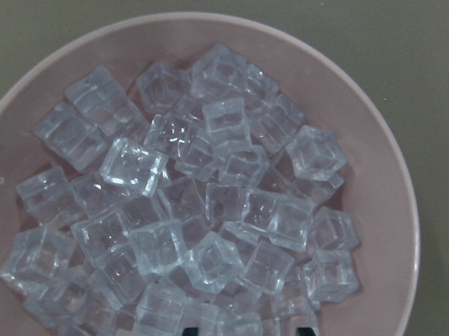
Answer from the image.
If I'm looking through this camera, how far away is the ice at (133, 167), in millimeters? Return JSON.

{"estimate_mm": 167}

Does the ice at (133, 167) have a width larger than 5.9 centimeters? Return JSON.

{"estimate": false}

